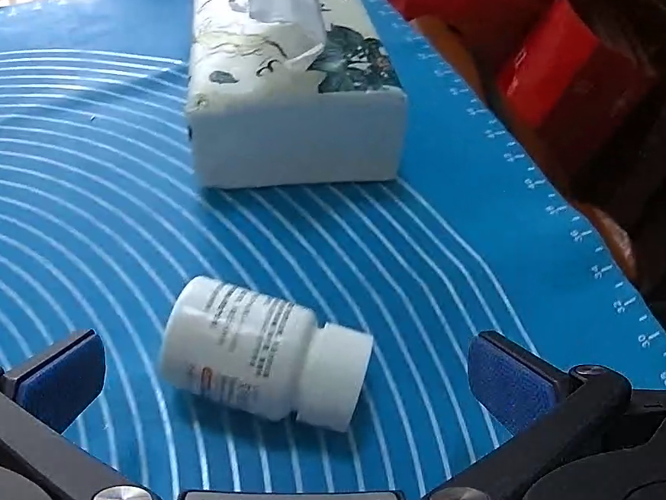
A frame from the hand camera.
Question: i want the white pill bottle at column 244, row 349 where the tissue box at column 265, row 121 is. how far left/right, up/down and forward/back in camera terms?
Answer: right 0.003 m / up 0.073 m / forward 0.065 m

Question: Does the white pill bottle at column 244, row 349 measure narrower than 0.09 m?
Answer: yes

